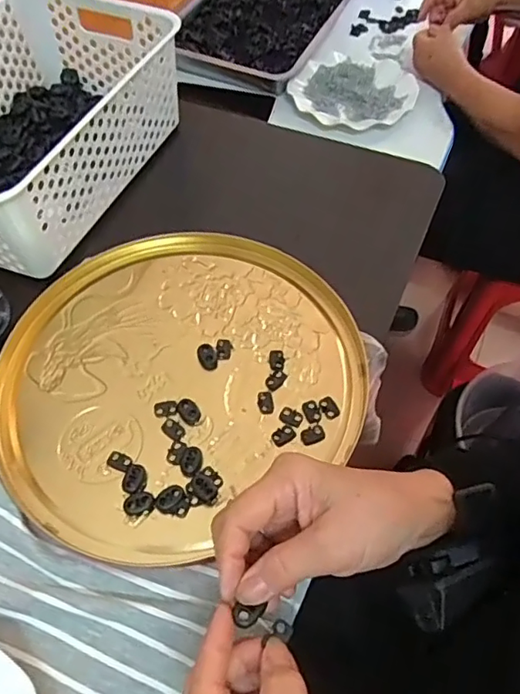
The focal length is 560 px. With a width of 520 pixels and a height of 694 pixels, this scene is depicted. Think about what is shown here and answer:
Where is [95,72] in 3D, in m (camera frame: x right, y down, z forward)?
(-0.195, -0.326, 0.675)

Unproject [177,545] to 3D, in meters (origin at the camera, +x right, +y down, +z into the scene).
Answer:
(-0.058, 0.139, 0.389)

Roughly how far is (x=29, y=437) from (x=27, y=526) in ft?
0.237

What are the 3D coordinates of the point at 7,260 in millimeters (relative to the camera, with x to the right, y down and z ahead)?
(-233, -80, 524)

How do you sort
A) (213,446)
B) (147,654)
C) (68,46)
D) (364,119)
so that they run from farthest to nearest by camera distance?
(364,119) → (68,46) → (213,446) → (147,654)

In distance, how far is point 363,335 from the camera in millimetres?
476

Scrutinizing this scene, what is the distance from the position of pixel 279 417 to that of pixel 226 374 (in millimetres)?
60

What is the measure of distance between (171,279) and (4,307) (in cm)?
14.8

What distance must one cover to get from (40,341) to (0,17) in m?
0.382

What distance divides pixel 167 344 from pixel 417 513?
26.1 centimetres

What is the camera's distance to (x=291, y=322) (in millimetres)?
491

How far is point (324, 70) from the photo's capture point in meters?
0.875

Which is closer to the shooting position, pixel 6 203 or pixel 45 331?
pixel 6 203

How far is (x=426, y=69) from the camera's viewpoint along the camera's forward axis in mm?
860

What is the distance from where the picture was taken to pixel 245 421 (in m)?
0.441

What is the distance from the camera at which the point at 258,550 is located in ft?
1.093

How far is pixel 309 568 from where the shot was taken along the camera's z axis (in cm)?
29.1

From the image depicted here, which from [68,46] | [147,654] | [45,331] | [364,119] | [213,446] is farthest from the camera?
[364,119]

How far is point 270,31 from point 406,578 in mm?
902

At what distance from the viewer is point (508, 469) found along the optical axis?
1.253 ft

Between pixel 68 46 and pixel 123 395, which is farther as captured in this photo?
pixel 68 46

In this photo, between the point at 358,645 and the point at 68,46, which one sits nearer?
the point at 358,645

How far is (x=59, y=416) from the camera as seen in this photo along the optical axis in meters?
0.447
